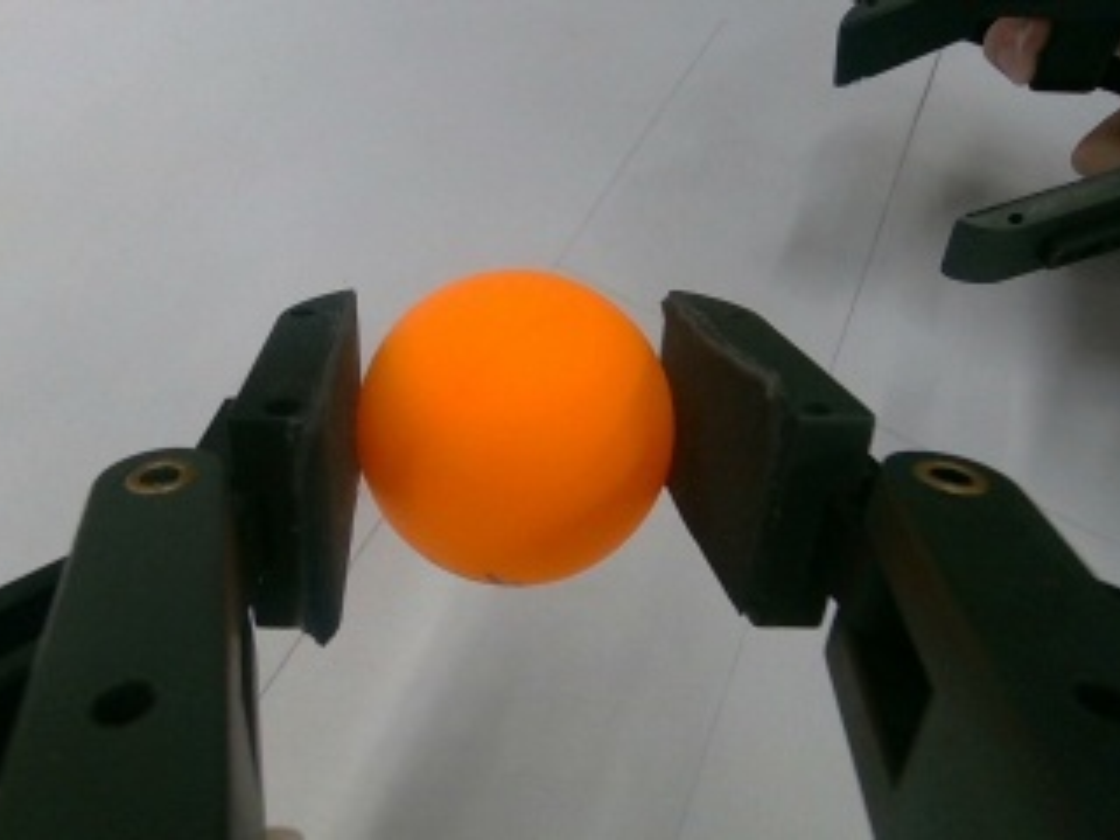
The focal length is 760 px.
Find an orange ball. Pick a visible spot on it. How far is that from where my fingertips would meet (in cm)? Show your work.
Where the fingertips would meet: pixel (495, 387), depth ≈ 10.8 cm
Orange ball: pixel (516, 407), depth ≈ 9.2 cm
Forward = object depth - fingertip depth = 9.2 - 10.8 = -1.6 cm
Right of the fingertips ≈ 0.2 cm
Down from the fingertips ≈ 0.3 cm
Distance = √(forward² + right² + down²) = √((-1.6)² + 0.2² + 0.3²) = 1.6 cm
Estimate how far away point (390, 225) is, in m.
0.25
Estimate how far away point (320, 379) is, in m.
0.09
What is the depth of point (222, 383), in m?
0.21
